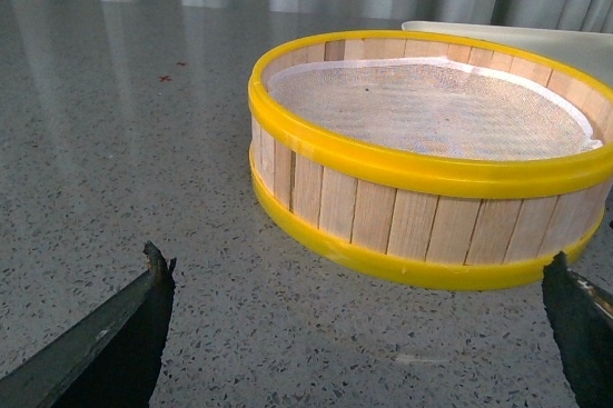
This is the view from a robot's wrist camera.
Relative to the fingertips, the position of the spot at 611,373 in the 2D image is lower.
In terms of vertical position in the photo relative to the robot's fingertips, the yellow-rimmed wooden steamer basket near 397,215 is further up.
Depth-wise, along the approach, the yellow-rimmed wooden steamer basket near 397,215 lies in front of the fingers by 8.3 centimetres.
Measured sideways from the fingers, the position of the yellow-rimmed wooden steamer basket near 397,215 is 2.7 centimetres to the right.
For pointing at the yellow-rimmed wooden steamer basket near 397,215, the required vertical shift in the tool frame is down.
